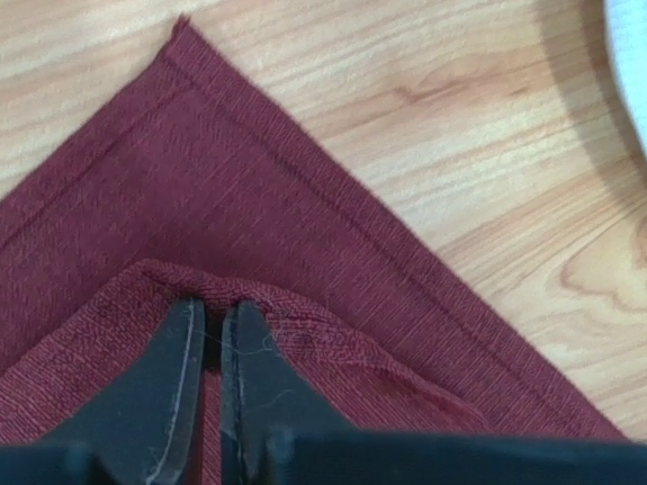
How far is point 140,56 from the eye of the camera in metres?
0.186

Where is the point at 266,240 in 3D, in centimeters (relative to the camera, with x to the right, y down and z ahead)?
(-1.6, -0.1, 19.1)

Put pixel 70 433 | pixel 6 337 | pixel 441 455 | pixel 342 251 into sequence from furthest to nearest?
pixel 342 251, pixel 6 337, pixel 70 433, pixel 441 455

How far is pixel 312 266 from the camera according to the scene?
0.194 metres

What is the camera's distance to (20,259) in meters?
0.175

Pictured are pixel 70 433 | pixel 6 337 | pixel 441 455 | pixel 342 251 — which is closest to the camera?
pixel 441 455

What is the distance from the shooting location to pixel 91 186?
0.181 metres

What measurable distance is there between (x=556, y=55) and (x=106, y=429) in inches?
6.98

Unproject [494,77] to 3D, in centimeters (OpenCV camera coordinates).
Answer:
(4.6, -4.6, 21.0)

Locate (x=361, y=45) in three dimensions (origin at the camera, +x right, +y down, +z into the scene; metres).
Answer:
(0.010, -0.054, 0.201)

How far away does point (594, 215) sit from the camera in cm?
21.4

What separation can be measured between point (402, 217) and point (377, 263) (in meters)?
0.014

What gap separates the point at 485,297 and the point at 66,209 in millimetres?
114

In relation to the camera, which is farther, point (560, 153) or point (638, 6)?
point (560, 153)

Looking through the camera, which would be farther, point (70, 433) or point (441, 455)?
point (70, 433)

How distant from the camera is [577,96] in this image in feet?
0.707

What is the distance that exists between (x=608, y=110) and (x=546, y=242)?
0.138ft

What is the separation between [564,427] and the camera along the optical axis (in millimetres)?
206

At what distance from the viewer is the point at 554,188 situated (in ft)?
0.695

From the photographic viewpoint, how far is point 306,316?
188 millimetres

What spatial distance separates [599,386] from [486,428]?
0.035 metres

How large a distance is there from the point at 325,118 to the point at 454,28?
0.045 metres
